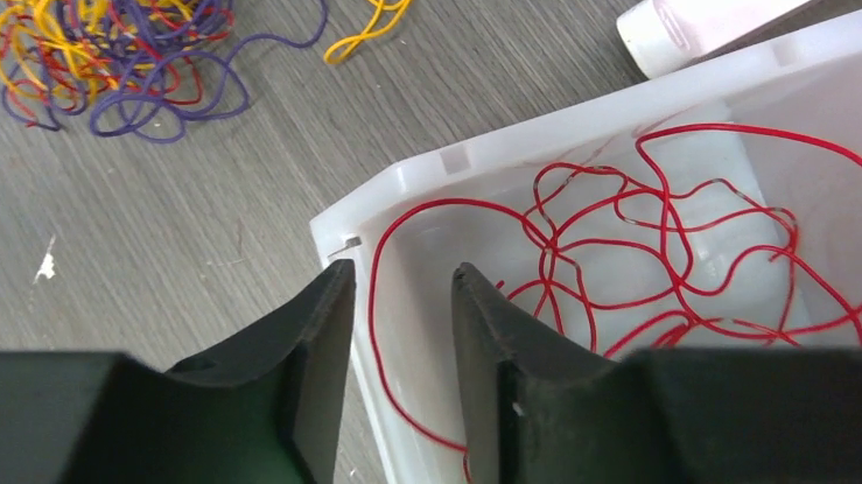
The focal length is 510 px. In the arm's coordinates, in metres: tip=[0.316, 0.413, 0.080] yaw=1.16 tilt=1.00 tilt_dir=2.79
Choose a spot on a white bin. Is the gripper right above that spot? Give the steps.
White bin: at (817, 82)
Spot straight below the gripper: (414, 272)
Error right in the picture: about 0.122 m
Error up in the picture: about 0.054 m
Picture right, in the arm's axes = (cos(yaw), sin(yaw)) = (cos(1.16), sin(1.16)) = (0.399, 0.917)
Picture up, in the arm's axes = (-sin(yaw), cos(yaw)) = (-0.917, 0.399)
Move = error right * picture right + error up * picture up = 0.122 * (0.399, 0.917) + 0.054 * (-0.917, 0.399) = (-0.001, 0.133) m
Target = tip + move = (0.316, 0.413) + (-0.001, 0.133) = (0.315, 0.546) m
Length of the move = sqrt((-0.001)^2 + 0.133^2) = 0.133 m
Lined up (within 0.02 m)? 0.133 >= 0.02, so no
